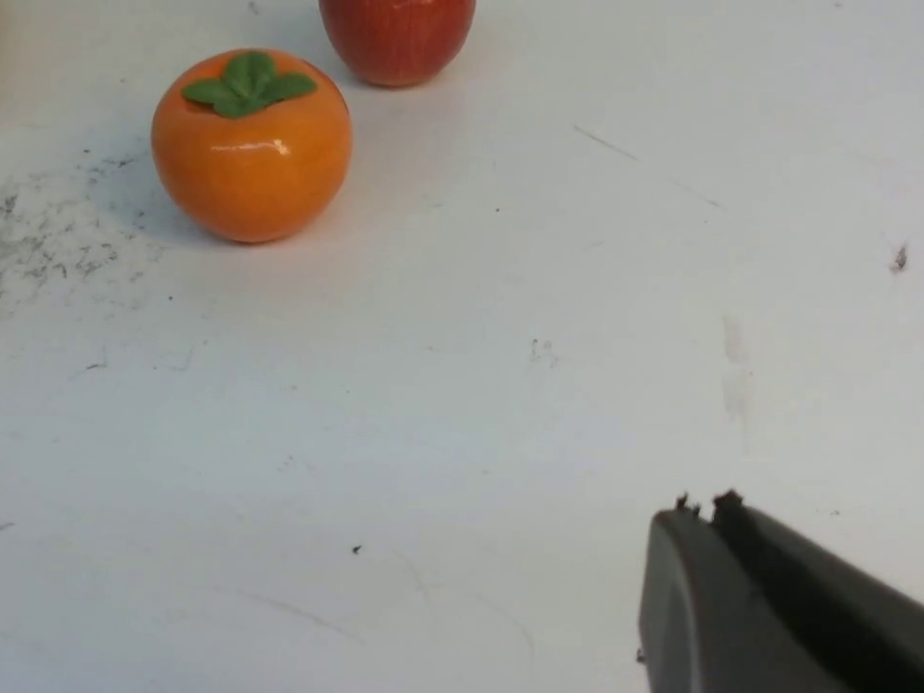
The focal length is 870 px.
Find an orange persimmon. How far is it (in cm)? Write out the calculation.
Pixel: (251, 121)
Opposite edges: (184, 211), (322, 72)
Span in pixels = √((322 - 184)² + (211 - 72)²) = 196 px
True span ≈ 7.9 cm
Distance from the camera = focal length × true span / span in pixels = 870 × 7.9 / 196 = 35.1 cm
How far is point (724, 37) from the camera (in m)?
0.495
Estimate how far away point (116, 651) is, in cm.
23.8
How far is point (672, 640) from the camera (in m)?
0.087
